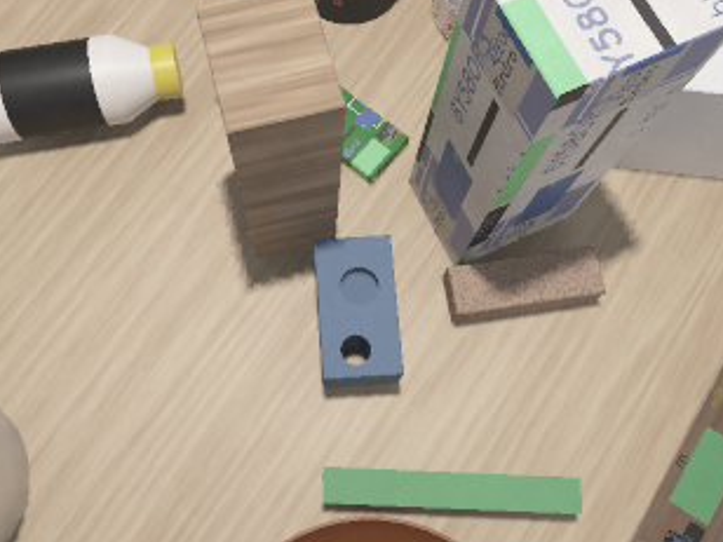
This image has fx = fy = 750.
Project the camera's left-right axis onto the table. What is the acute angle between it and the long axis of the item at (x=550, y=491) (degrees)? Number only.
1
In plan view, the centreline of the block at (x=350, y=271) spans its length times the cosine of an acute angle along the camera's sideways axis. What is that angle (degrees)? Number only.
85
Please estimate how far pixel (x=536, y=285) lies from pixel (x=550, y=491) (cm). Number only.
10.4
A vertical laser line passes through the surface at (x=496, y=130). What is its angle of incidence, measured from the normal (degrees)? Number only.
90
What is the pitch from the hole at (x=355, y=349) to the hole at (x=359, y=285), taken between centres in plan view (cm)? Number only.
3.3
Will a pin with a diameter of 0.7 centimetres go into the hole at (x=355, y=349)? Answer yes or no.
yes
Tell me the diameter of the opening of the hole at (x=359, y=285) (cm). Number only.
2.0
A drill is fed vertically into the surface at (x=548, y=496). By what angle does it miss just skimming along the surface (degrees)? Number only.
90
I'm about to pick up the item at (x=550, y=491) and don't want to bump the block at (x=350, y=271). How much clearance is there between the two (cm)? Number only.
4.1
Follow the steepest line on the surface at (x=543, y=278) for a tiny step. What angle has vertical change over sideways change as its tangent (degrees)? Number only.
0
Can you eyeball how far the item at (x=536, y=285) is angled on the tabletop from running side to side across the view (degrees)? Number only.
10
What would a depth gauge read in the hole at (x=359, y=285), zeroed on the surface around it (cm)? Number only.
0.7
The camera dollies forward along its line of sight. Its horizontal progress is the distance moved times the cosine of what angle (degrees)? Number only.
73
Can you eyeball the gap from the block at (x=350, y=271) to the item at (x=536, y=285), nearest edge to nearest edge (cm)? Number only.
3.0
